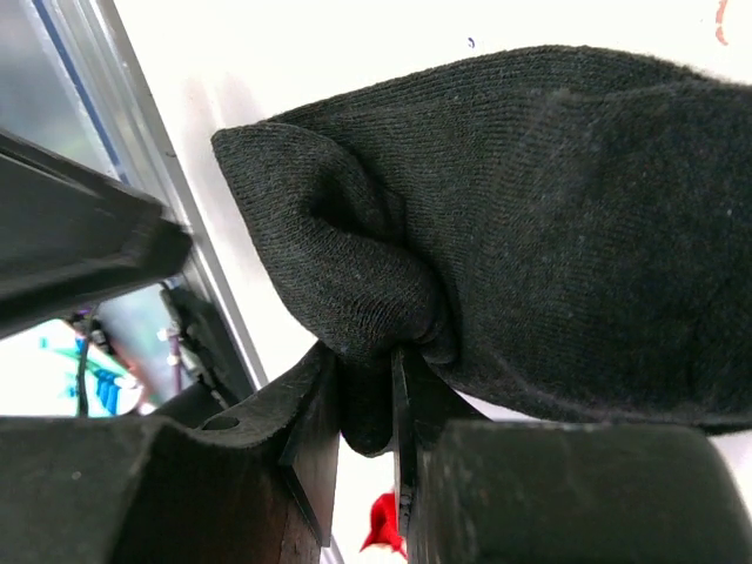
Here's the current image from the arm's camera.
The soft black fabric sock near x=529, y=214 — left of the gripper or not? no
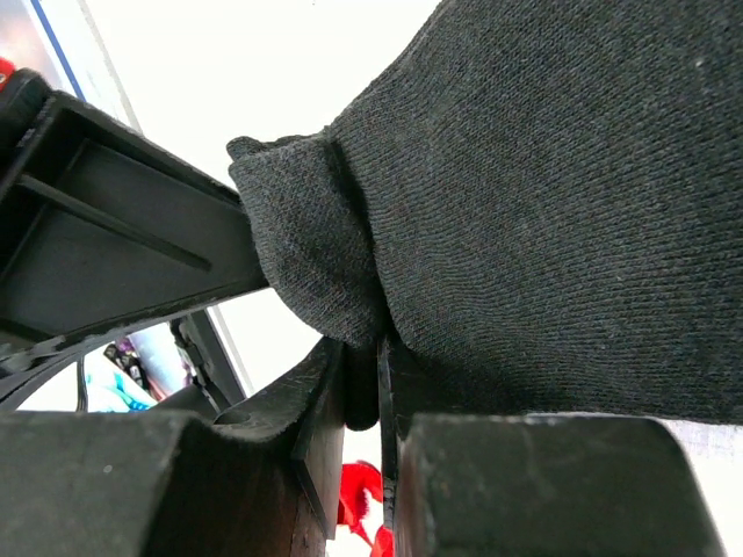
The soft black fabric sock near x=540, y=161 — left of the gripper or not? no
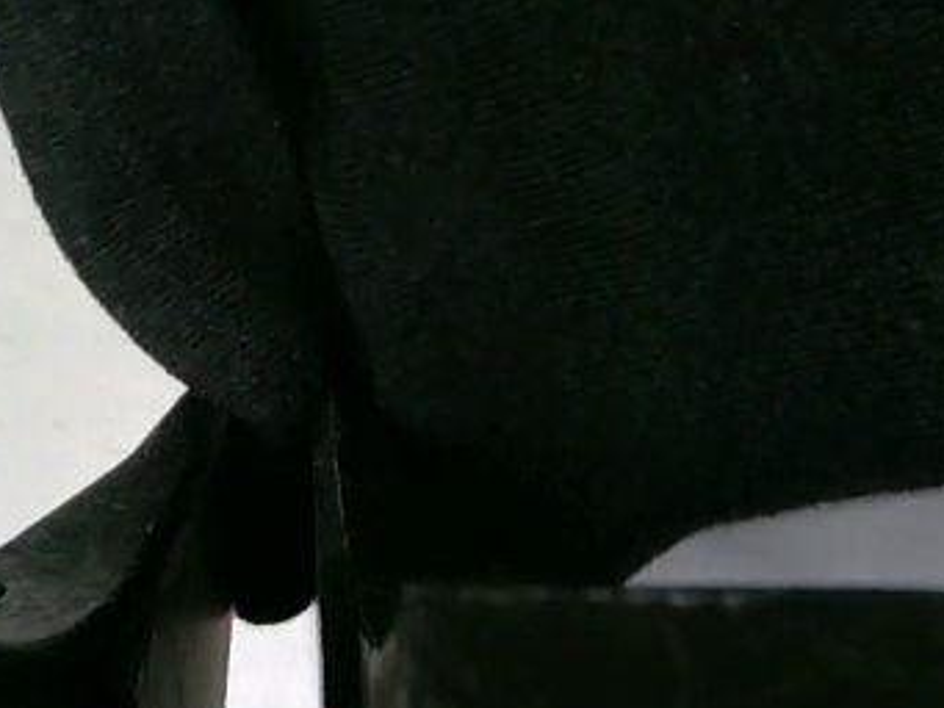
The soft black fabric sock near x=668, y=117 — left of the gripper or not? no
